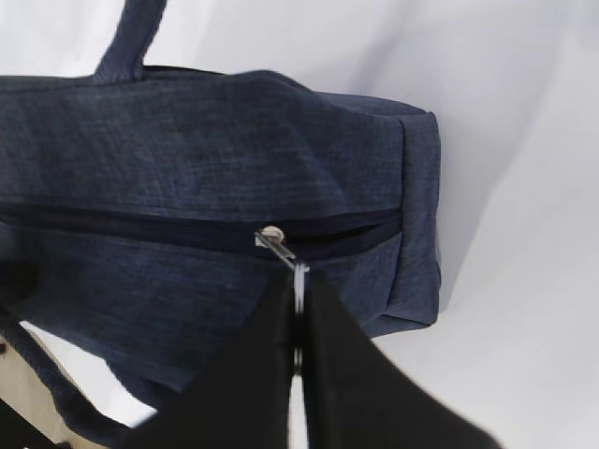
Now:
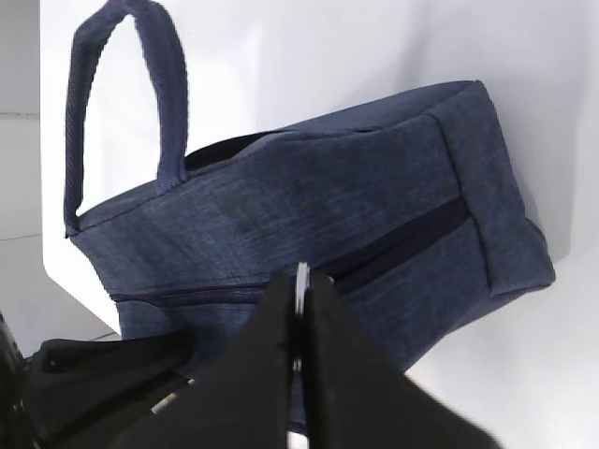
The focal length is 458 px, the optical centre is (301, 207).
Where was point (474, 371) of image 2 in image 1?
hidden
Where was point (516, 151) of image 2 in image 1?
[437, 189]
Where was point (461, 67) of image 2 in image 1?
[415, 92]
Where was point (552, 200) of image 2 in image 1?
[454, 246]
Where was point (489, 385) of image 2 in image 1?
hidden
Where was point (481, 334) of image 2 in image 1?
hidden
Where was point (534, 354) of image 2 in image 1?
hidden
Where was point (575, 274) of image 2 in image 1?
[451, 320]
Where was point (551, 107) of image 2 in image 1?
[482, 159]
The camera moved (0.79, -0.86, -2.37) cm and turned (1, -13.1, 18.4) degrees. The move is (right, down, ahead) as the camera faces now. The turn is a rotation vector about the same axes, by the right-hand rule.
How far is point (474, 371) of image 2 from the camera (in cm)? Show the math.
Same point in image 1: hidden, so can't triangulate
Estimated depth ~ 32.5 cm
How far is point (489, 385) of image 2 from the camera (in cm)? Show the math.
Same point in image 1: hidden, so can't triangulate
Estimated depth ~ 31.9 cm
